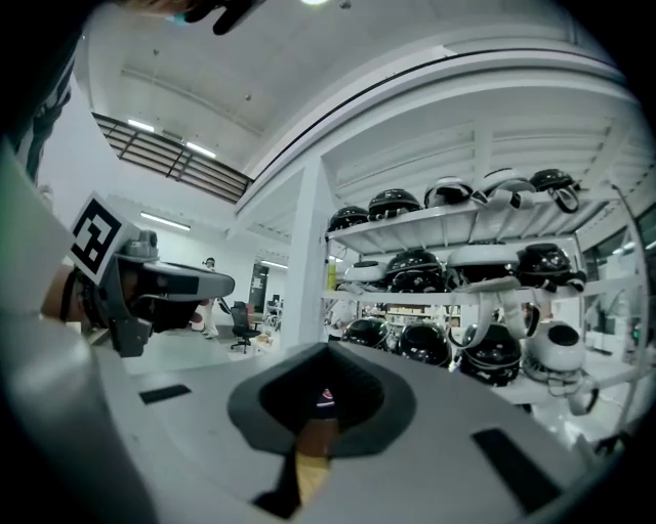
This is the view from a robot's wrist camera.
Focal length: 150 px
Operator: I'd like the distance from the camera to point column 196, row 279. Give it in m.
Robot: Roughly 0.124 m.
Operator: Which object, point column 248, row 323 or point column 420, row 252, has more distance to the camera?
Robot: Point column 248, row 323 sits farther back.
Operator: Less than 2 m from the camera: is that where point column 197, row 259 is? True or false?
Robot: False
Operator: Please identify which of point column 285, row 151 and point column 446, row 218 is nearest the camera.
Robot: Point column 446, row 218 is closest.
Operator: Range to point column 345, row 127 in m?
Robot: I'd say 1.105 m.
